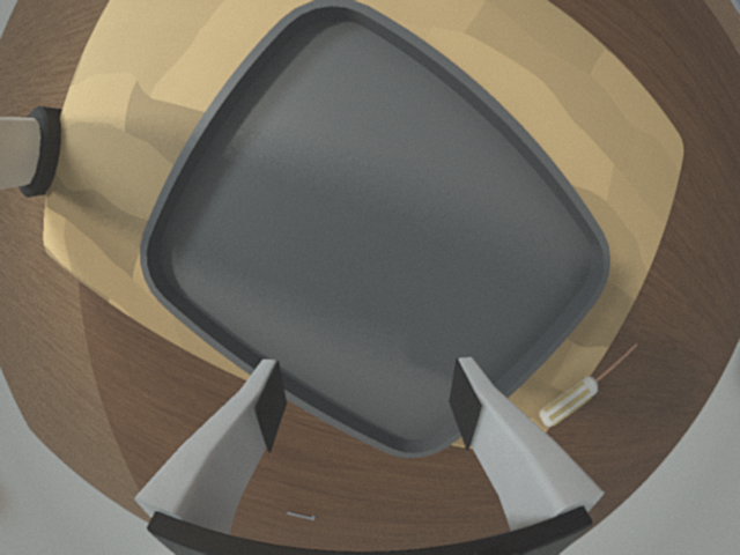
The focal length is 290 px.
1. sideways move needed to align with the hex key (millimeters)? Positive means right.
-79
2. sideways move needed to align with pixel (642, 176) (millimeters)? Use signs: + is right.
215
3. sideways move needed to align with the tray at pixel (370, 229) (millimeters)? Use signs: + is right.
2
